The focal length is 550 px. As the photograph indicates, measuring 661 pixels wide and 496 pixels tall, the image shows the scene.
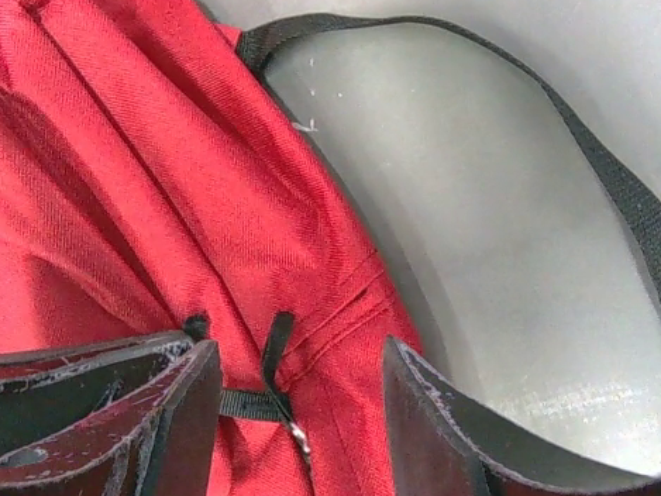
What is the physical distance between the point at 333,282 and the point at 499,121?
7.8 cm

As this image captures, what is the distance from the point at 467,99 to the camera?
0.195m

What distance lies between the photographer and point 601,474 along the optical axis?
0.213 feet

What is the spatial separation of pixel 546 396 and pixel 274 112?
0.143 metres

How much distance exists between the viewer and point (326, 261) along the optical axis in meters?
0.195

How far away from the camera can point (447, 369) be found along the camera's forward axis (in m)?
0.207

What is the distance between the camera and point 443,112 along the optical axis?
20.1cm

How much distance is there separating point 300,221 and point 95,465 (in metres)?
0.138

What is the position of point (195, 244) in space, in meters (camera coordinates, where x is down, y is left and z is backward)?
(-0.001, 0.050, -0.204)

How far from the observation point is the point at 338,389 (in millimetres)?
188

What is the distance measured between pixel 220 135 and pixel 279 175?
0.026m

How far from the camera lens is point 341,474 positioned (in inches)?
7.34

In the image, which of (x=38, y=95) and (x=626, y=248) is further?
(x=38, y=95)

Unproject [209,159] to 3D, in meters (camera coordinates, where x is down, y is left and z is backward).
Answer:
(-0.032, 0.044, -0.200)

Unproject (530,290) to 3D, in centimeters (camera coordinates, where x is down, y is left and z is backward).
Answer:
(1.5, -6.8, -18.8)

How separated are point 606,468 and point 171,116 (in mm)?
178

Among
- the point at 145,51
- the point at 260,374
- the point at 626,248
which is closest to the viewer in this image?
the point at 626,248

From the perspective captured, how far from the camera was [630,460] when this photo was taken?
17.5 cm

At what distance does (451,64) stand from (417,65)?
1.3 centimetres

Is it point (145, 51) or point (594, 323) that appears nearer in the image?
point (594, 323)

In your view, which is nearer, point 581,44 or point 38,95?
point 581,44

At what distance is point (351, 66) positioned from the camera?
0.219 metres

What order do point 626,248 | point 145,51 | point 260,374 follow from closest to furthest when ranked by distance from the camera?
point 626,248, point 260,374, point 145,51
